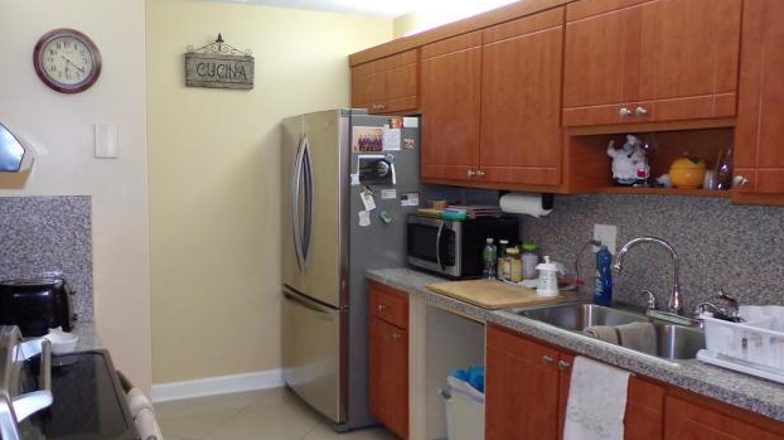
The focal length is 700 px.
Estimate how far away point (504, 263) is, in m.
3.451
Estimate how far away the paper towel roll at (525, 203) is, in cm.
334.8
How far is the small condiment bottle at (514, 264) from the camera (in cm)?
352.7
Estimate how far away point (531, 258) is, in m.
3.391
